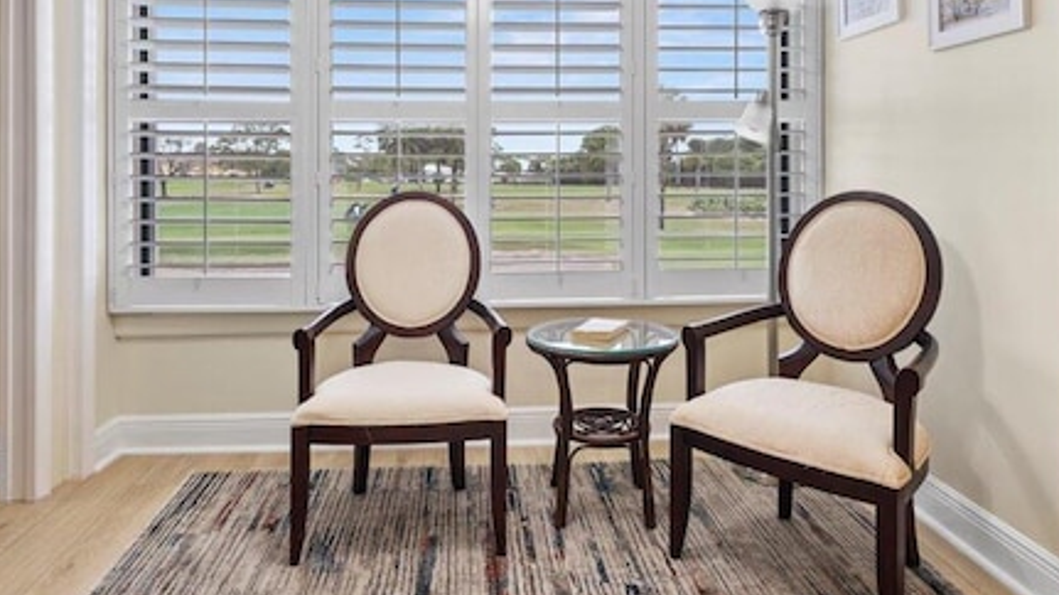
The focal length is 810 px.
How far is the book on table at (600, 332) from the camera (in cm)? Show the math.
Endpoints: (572, 330), (625, 331)
Physical size ≈ 17.9 cm
Apparent size = √((625 - 572)² + (331 - 330)²) = 53 px
Depth = focal length × physical size / apparent size = 810 × 17.9 / 53 = 273.6 cm
